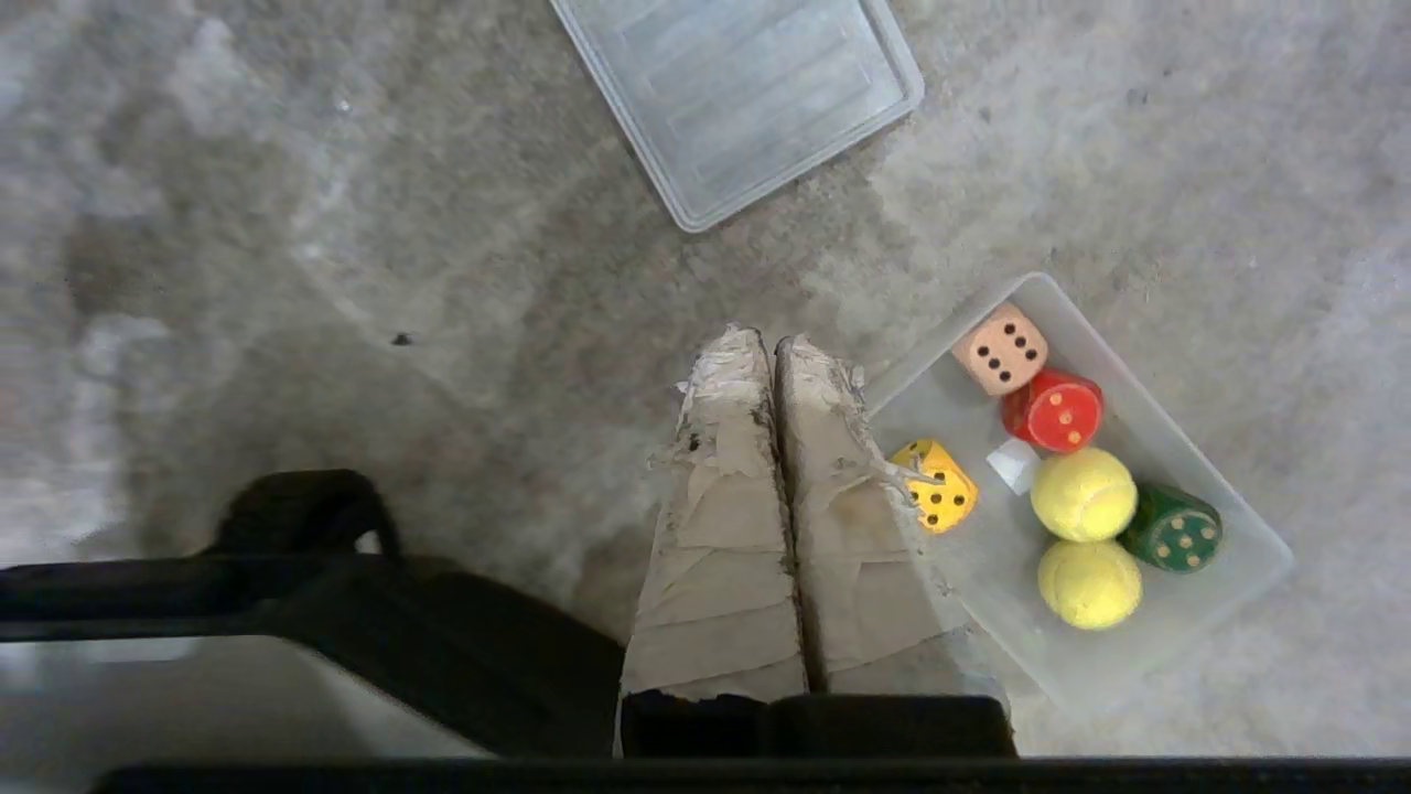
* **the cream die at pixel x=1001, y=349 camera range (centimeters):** 45
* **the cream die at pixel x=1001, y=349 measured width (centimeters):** 5
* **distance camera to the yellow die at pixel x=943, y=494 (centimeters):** 47
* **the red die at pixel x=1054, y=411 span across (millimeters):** 59
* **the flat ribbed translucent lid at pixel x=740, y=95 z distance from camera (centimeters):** 46
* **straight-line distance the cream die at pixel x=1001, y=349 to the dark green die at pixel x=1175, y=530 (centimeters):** 17
